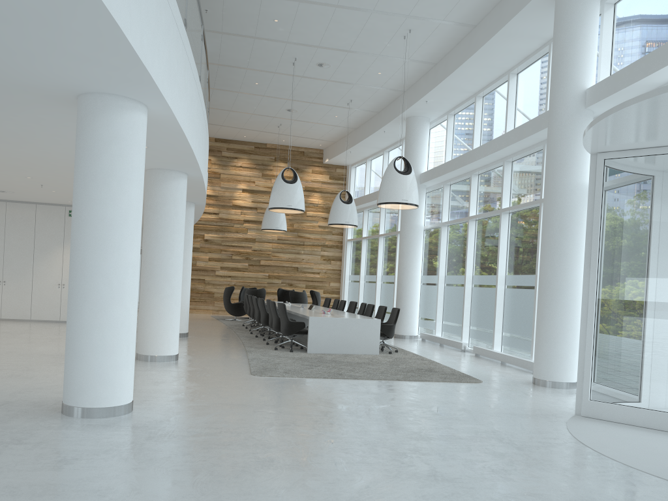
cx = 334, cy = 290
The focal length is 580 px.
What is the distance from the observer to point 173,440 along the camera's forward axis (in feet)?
16.3

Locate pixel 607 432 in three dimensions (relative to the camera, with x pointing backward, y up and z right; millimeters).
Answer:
(-6120, -1498, 2895)

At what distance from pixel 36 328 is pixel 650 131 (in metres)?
12.9

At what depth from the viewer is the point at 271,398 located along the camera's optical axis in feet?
22.8

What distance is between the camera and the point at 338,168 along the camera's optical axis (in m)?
23.0

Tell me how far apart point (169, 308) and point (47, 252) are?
24.7 feet

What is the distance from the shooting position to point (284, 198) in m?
13.5

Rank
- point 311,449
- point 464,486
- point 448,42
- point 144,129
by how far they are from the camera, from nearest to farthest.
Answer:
point 464,486
point 311,449
point 144,129
point 448,42

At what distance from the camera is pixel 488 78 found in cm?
1284

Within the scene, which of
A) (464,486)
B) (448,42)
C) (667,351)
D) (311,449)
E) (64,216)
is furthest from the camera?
(64,216)

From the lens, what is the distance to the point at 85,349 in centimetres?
552

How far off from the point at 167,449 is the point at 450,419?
3118mm

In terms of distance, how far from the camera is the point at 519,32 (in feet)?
34.5

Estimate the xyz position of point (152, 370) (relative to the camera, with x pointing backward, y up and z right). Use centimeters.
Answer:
(-850, -117, -267)

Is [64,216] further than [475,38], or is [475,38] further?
[64,216]

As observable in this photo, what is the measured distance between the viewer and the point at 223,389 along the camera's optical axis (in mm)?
7306

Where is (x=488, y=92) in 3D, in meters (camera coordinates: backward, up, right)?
(-13.50, 4.63, 3.61)

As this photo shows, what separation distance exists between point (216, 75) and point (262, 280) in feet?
29.5

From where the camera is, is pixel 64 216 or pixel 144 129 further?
pixel 64 216

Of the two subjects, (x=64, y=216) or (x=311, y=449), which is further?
(x=64, y=216)

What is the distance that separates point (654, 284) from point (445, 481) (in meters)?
3.80

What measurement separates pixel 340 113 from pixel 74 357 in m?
14.1

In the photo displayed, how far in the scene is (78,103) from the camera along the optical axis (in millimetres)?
5610
